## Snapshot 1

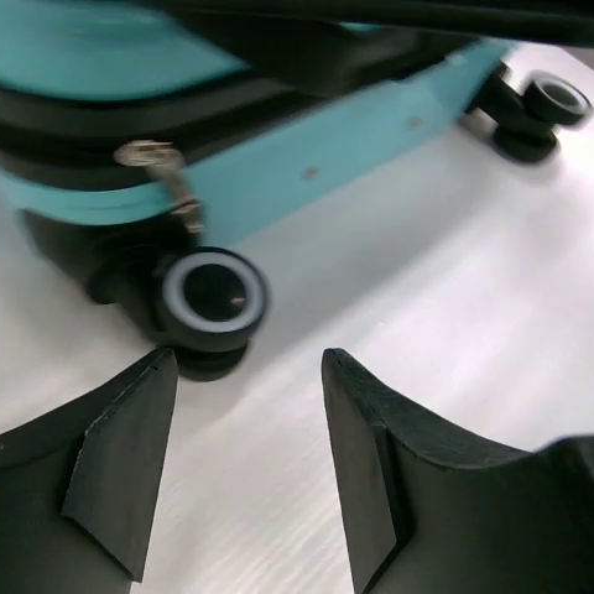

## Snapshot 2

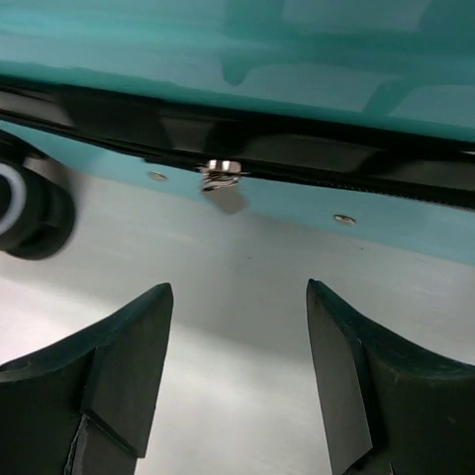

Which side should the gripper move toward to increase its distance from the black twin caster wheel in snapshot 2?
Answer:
right
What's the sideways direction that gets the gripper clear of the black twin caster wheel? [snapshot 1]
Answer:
left
